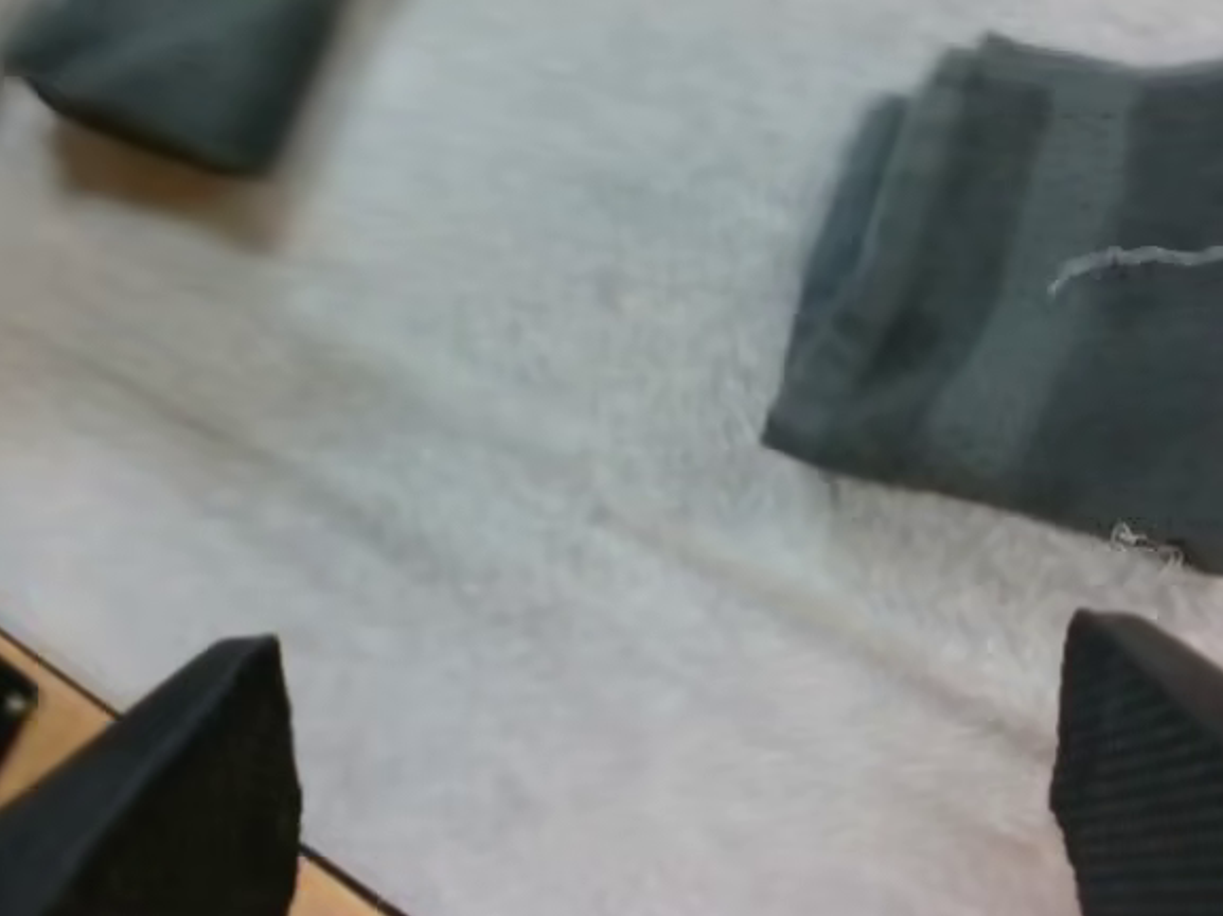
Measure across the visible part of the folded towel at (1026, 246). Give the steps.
Physical span ≈ 15.8 cm
Opposite edges: (1009, 509), (1039, 48)
Apparent span = √((1039 − 1009)² + (509 − 48)²) = 462 px
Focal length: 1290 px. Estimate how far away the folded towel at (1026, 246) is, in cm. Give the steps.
Depth = focal length × physical span ÷ apparent span = 1290 × 15.8 ÷ 462 = 44.1 cm
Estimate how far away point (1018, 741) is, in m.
0.40
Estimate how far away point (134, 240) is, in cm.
57.6
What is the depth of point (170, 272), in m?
0.56
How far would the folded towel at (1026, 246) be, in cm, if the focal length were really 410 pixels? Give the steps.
Depth = focal length × physical span ÷ apparent span = 410 × 15.8 ÷ 462 = 14.0 cm
